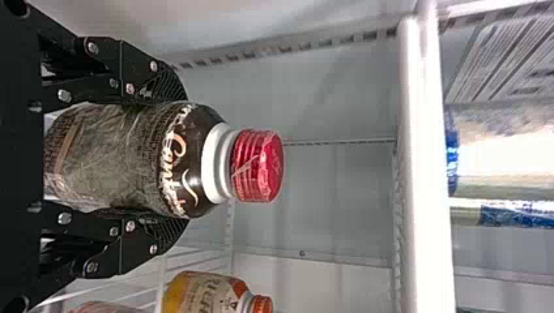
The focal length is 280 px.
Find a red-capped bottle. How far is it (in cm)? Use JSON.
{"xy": [158, 158], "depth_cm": 13.8}
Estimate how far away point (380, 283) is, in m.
0.410
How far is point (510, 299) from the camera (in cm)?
35.4
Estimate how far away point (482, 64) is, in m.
0.208
